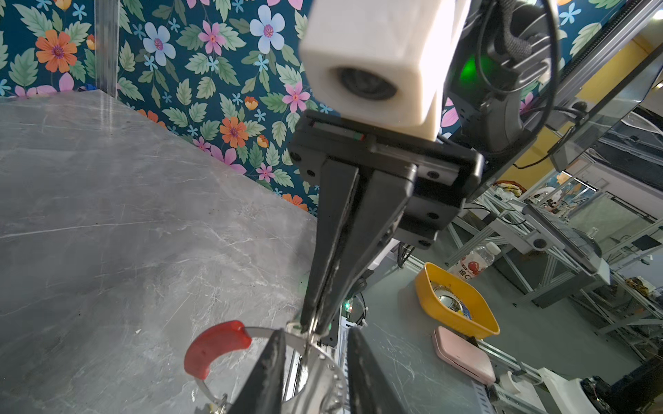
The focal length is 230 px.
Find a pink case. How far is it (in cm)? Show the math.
Position in the image: (462, 355)
Edge pixels: (432, 337), (494, 374)
Apparent span = √((494 − 432)² + (374 − 337)²) = 72 px
Physical span ≈ 16.9 cm
Distance = focal length × physical span ÷ apparent span = 230 × 16.9 ÷ 72 = 54.0 cm
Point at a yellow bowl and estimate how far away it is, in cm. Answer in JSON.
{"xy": [455, 301], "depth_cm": 73.8}
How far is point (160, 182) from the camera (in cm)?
51.8
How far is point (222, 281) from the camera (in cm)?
43.3
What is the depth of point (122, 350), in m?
0.302
